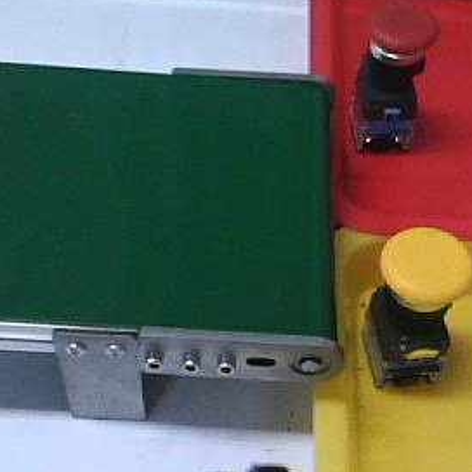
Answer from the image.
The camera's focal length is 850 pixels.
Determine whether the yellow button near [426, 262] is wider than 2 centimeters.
yes
